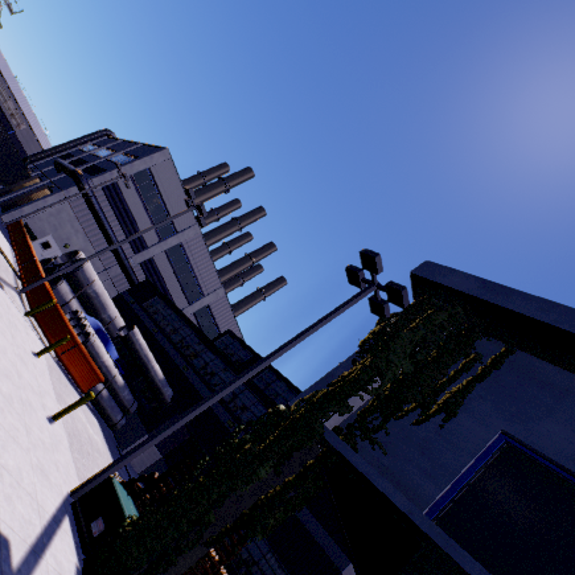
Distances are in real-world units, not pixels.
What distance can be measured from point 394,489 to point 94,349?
61.8ft

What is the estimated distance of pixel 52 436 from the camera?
10894mm

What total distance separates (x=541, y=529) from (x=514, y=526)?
39cm

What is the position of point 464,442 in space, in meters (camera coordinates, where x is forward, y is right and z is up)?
(8.70, 3.53, -3.07)

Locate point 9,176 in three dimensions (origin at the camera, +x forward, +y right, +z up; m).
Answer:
(35.68, -24.09, 9.68)

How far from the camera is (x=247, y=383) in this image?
80.8 feet

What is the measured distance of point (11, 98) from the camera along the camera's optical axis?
2658 inches

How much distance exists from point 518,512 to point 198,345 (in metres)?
23.7

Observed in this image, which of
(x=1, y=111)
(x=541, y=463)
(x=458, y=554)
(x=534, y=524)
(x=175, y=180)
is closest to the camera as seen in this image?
(x=458, y=554)

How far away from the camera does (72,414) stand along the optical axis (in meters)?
15.9

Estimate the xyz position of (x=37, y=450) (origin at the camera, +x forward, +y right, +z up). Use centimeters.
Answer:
(919, -542, -350)

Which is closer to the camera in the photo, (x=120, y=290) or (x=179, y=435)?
(x=179, y=435)

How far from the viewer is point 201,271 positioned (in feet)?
149

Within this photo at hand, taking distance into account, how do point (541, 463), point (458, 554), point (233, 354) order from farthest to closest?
point (233, 354), point (541, 463), point (458, 554)

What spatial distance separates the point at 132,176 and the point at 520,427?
37294 mm

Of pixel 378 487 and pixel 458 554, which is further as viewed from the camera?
pixel 378 487

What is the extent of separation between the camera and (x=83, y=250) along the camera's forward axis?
37.8m

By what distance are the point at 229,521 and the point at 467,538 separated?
443 centimetres

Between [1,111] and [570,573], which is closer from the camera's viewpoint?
[570,573]

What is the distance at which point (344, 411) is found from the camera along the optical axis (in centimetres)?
940

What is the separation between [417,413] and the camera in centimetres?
952

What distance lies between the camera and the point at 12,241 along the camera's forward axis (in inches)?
1142

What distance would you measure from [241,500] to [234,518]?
43 cm
